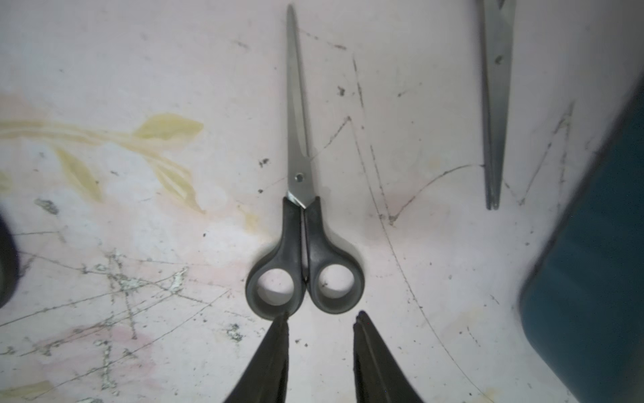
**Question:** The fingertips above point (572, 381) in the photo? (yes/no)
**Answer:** Yes

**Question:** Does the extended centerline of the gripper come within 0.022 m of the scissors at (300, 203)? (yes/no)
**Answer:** No

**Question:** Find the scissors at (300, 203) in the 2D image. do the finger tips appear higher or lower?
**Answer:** Lower

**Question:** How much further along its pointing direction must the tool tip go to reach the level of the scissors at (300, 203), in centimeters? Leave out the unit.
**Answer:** 4

